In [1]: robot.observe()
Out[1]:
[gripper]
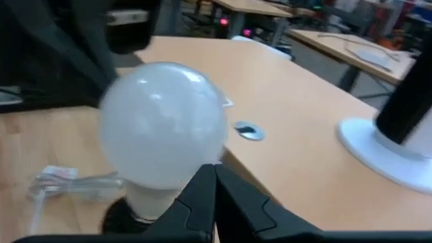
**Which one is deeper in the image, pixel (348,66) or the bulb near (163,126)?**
pixel (348,66)

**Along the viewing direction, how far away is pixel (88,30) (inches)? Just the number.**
6.8

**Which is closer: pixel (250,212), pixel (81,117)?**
pixel (250,212)

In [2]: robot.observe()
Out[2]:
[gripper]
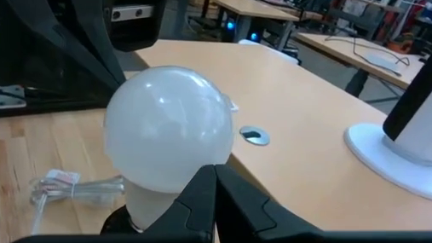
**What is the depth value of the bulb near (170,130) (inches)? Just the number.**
4.6

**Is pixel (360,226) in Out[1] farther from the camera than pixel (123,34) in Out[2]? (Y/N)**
Y.

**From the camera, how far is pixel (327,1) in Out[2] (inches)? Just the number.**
136.3

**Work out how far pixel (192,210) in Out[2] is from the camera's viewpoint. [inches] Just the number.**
2.7

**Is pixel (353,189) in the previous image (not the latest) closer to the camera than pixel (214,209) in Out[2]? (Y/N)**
N.

